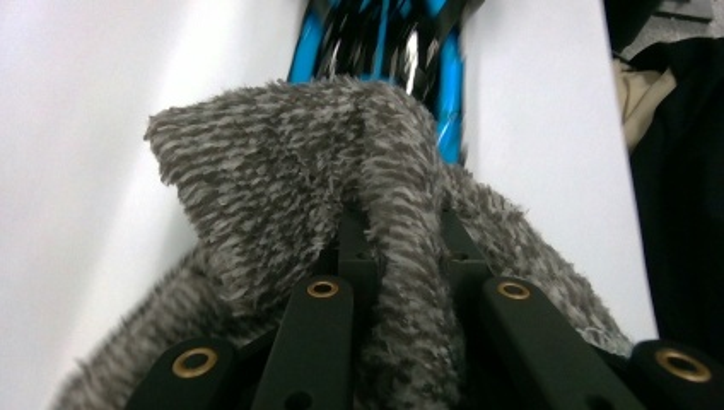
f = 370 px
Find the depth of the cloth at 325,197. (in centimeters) 9
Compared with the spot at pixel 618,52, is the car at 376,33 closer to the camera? Yes
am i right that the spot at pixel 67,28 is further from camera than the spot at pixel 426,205 Yes
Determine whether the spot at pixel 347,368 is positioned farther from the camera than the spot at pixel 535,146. No
